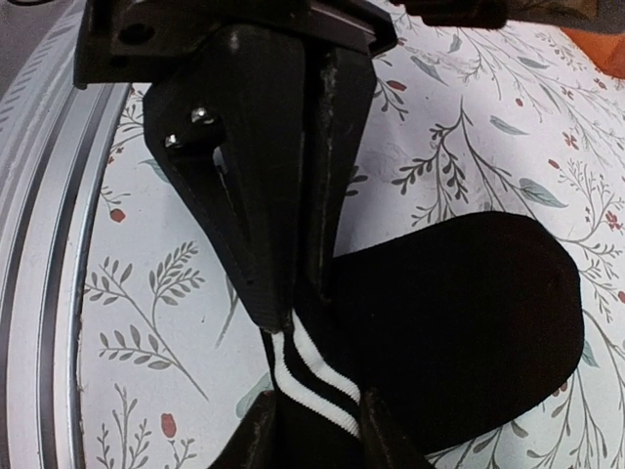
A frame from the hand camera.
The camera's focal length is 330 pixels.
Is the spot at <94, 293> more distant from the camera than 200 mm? No.
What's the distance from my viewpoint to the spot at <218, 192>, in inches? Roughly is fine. It's about 4 in away.
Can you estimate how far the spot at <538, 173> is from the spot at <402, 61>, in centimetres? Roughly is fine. Somewhere around 10 cm.
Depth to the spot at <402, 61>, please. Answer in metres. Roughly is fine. The camera is 0.18 m from the spot at <402, 61>.
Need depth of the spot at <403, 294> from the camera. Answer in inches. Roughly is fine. Around 4 in.
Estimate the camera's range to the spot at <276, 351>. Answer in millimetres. 92 mm from the camera.
